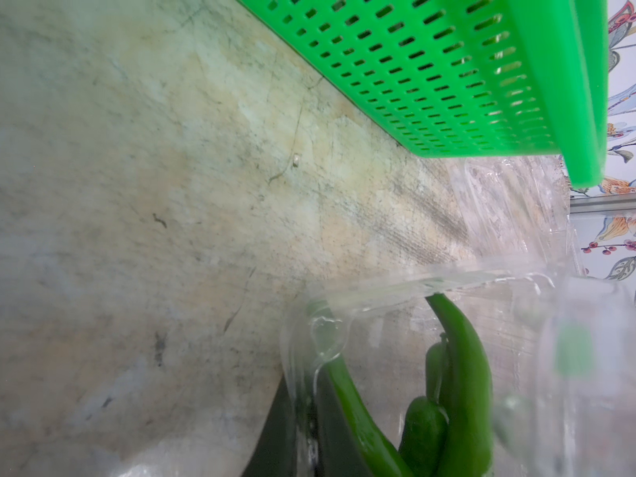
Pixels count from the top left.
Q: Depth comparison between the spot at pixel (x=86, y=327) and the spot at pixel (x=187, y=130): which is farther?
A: The spot at pixel (x=187, y=130)
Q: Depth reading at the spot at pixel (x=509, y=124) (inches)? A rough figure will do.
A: Approx. 5 inches
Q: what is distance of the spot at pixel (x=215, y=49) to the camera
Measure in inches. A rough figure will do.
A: Approx. 4 inches
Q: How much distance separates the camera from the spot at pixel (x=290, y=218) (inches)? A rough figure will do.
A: Approx. 5 inches
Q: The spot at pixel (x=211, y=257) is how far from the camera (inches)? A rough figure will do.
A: Approx. 4 inches
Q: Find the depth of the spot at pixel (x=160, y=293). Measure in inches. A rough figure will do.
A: Approx. 4 inches
